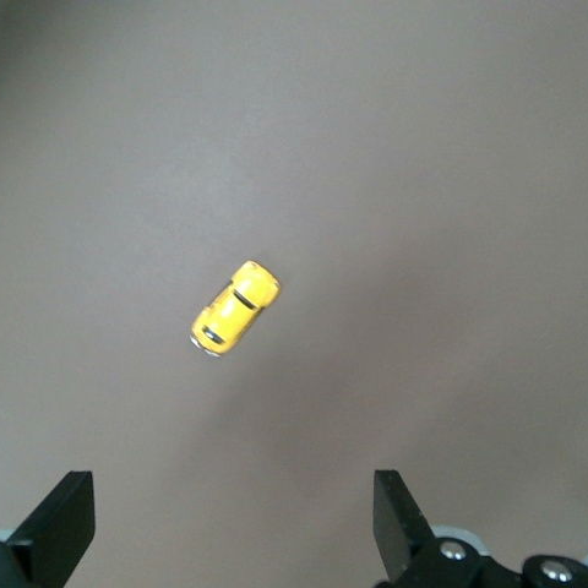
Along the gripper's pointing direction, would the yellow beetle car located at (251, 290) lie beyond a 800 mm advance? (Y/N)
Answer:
N
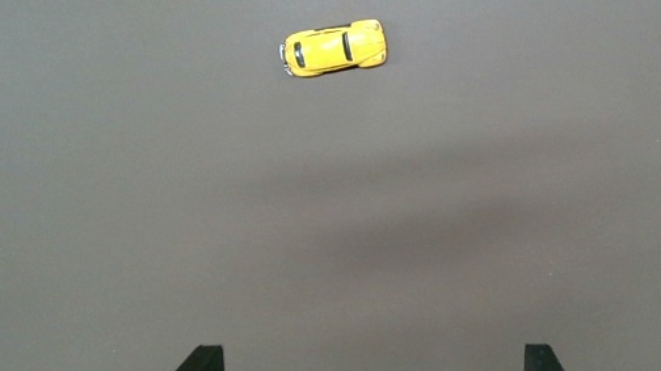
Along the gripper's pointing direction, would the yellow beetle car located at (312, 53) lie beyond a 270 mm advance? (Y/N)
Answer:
Y
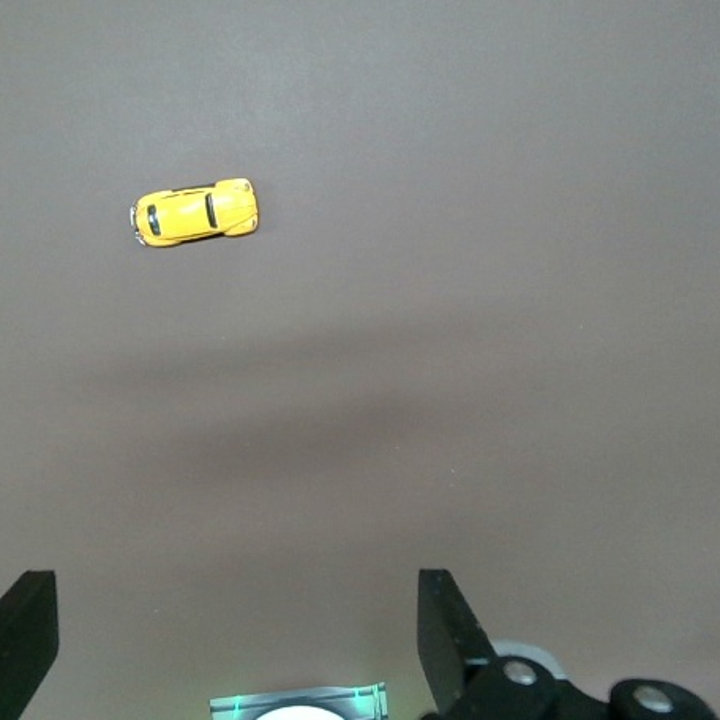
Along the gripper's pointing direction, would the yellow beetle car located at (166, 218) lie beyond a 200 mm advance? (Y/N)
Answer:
Y
